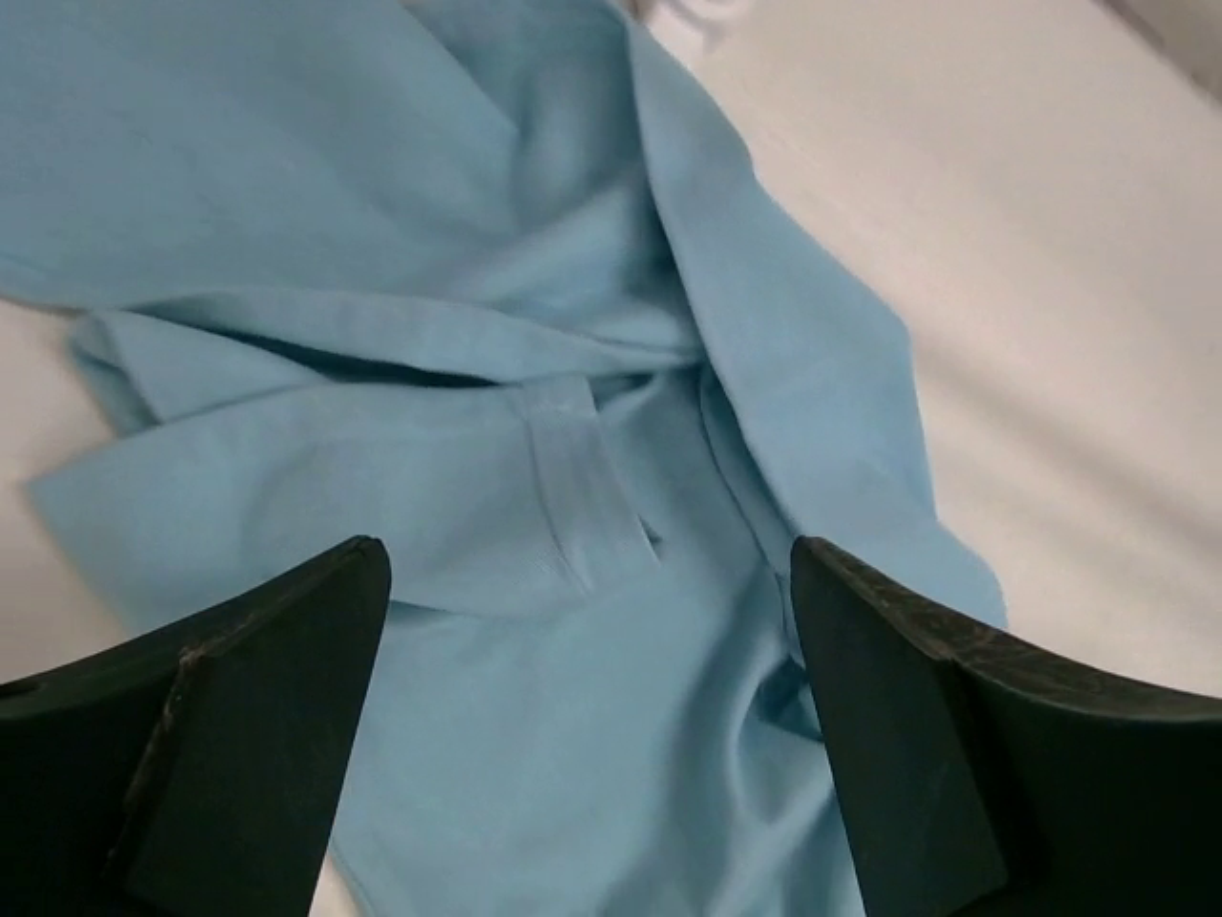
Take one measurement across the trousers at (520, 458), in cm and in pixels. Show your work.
Physical size ≈ 38.8 cm
Endpoints: (75, 458), (927, 458)
Size in the image = 927 − 75 = 852 px
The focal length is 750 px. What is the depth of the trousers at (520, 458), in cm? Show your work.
Distance = focal length × physical size / size in the image = 750 × 38.8 / 852 = 34.2 cm
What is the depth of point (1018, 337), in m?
0.442
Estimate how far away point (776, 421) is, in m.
0.344
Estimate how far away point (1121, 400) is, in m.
0.471
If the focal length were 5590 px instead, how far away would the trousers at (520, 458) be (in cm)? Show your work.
Distance = focal length × physical size / size in the image = 5590 × 38.8 / 852 = 254.6 cm
